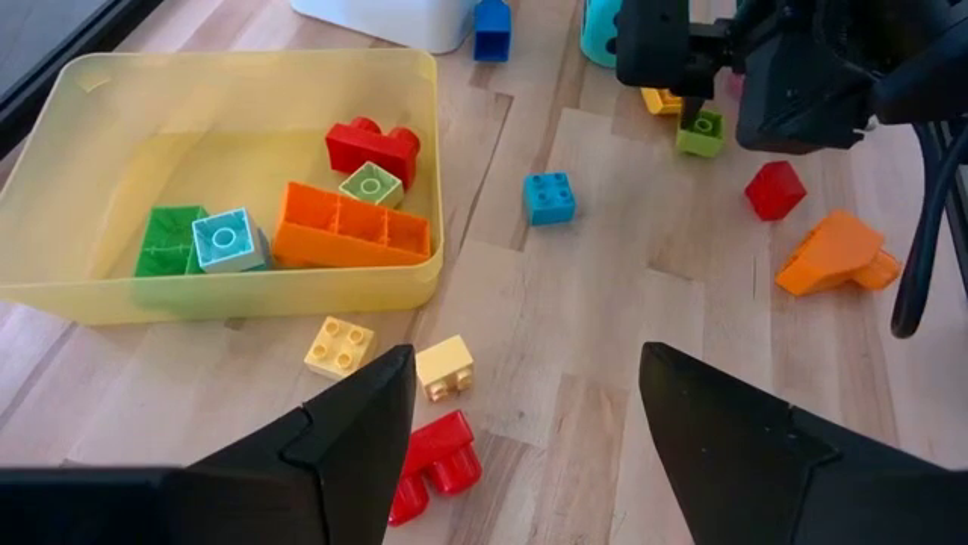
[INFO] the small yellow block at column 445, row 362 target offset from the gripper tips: Left 1.4 inches, then down 3.4 inches, then forward 5.9 inches.
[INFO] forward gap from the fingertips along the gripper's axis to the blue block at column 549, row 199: 10.1 inches.
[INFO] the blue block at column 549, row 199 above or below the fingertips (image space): Above.
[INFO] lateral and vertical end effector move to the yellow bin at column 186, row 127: Left 10.0 inches, then up 1.4 inches.
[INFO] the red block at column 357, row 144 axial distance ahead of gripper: 10.5 inches.
